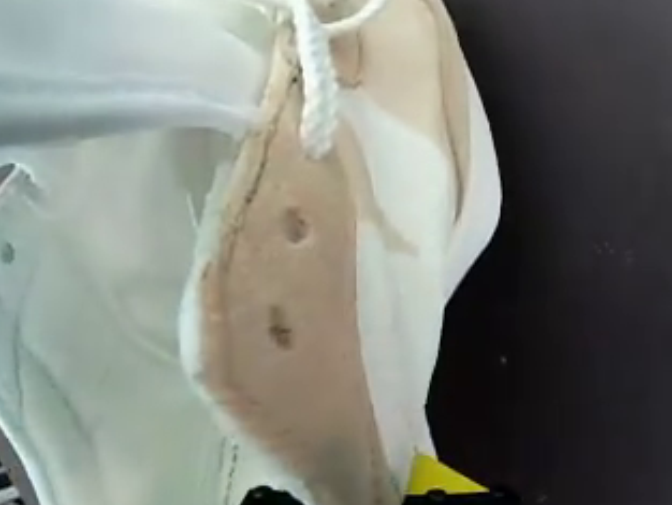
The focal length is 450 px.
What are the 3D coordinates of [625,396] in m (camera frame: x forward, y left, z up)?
(0.141, -0.110, -0.055)

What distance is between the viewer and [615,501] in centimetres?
13.8

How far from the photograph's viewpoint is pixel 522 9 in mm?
161

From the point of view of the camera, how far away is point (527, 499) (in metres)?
0.156

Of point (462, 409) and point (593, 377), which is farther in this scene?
point (462, 409)

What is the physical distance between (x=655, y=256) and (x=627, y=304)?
0.84 inches

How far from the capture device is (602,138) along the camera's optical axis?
14.8cm

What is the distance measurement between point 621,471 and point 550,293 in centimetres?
8.1

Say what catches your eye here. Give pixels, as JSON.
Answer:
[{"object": "shoe", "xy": [205, 310]}]

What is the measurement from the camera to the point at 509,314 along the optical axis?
16.3 centimetres

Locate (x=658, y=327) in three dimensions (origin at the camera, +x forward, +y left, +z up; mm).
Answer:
(137, -120, -27)

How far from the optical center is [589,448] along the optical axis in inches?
5.75

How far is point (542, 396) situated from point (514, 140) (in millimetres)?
101

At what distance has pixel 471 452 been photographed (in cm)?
16.7

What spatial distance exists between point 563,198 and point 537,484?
116 mm

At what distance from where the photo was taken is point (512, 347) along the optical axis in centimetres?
16.2

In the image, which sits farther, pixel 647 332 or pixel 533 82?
pixel 533 82

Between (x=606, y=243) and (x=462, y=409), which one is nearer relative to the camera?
(x=606, y=243)
